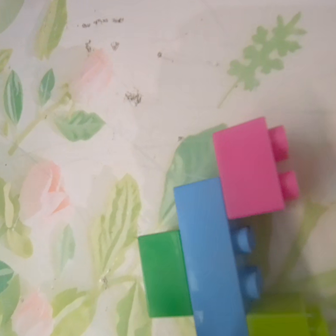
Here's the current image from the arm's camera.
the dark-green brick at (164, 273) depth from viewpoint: 5.2in
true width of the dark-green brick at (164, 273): 0.8in
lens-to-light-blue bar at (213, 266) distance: 4.7in
